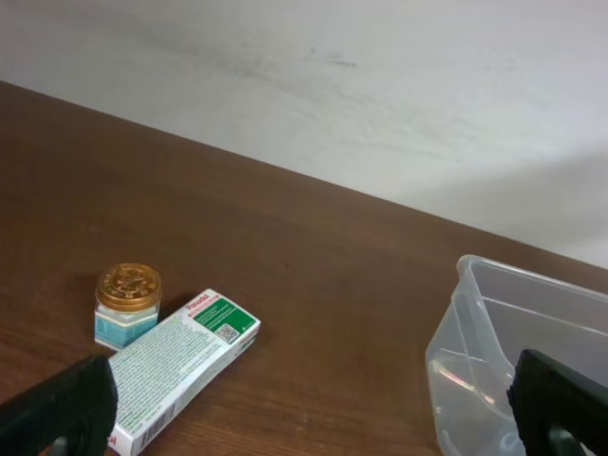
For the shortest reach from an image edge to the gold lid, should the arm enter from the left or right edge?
Left.
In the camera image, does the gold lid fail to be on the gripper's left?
No.
